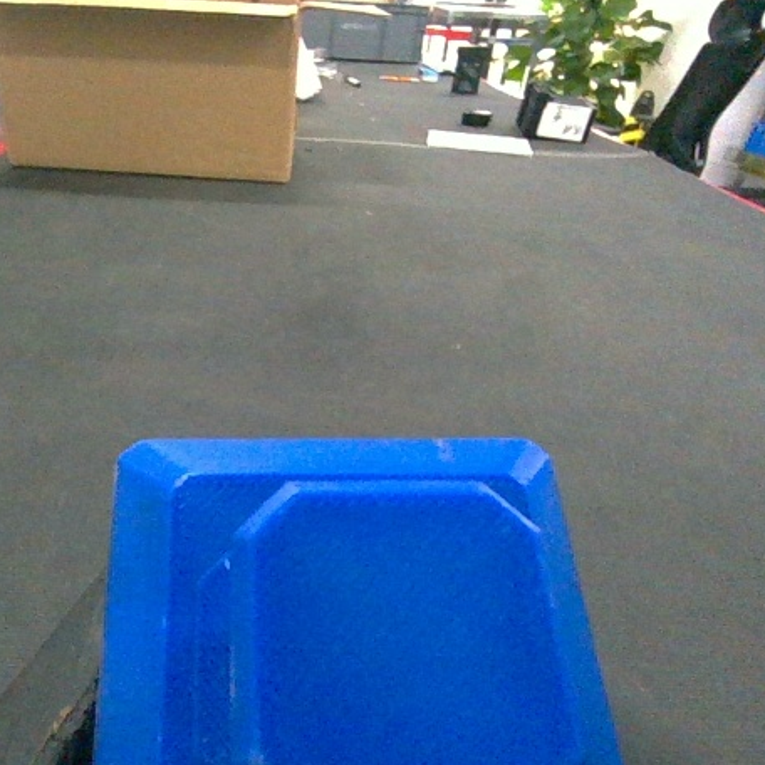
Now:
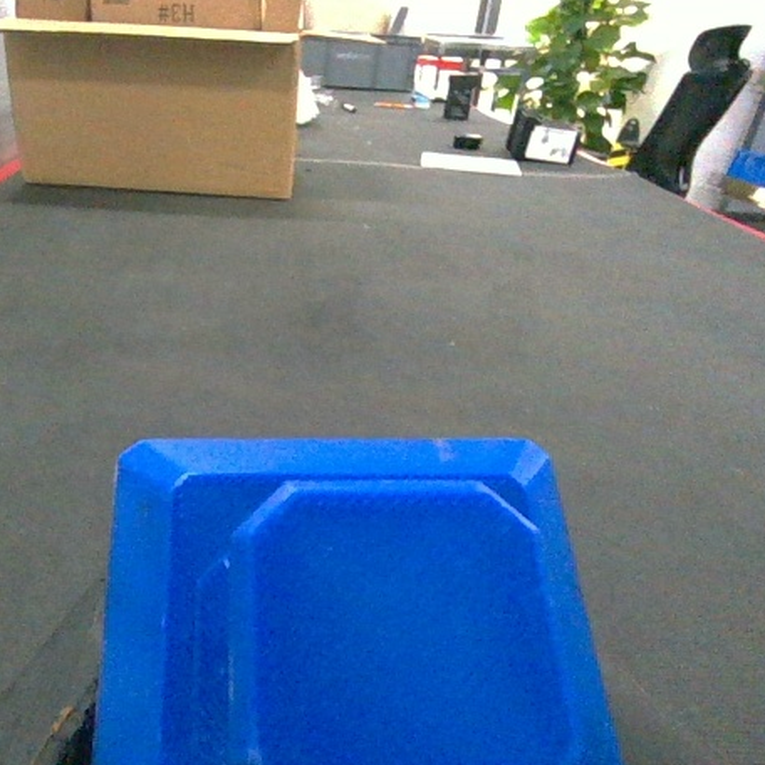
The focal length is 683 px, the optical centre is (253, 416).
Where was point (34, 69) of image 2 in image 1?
[17, 44]
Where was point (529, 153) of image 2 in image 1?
[541, 131]
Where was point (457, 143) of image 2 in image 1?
[465, 120]
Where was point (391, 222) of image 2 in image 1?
[395, 208]
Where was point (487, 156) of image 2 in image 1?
[496, 135]
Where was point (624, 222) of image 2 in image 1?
[640, 207]
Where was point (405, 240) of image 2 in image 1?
[408, 228]
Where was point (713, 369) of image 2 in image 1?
[737, 375]
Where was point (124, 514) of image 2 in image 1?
on the gripper
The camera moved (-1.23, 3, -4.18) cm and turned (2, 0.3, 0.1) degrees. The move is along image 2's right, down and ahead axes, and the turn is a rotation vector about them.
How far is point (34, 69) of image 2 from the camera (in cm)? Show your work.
Match in image 1: (17, 44)
Lens distortion: small
Without the rotation = (17, 44) rotated by (-2, -0.3, -0.1) degrees = (17, 74)
Shift in x = 17 - 34 = -17 px
Pixels from centre = 17 - 253 = -236 px
Depth = (focal length · move right - pixels from centre · move ahead) / shift = (683 · (-1.23) - (-236) · (-4.18)) / (-17) = (-840.09 - 986.48) / (-17) = -1826.57 / (-17) = 107.4 cm
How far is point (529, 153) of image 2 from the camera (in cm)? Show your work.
Match in image 1: (541, 131)
Lens distortion: small
Without the rotation = (541, 131) rotated by (-2, -0.3, -0.1) degrees = (532, 159)
Shift in y = 159 - 153 = 6 px, too small to triangulate
Depth ≈ 157.0 cm
